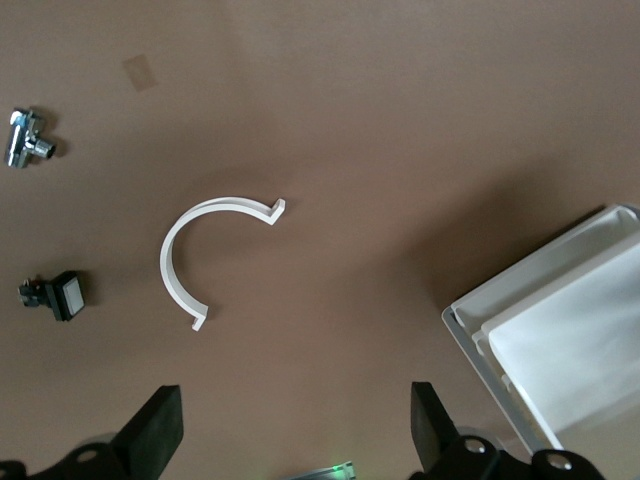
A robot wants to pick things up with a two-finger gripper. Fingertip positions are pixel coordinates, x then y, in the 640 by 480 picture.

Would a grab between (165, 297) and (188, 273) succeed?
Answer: Yes

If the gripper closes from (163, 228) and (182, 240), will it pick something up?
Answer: Yes

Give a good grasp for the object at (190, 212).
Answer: [[162, 224], [186, 237]]

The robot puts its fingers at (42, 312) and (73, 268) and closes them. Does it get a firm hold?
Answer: Yes

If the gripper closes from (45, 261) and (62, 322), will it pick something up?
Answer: Yes

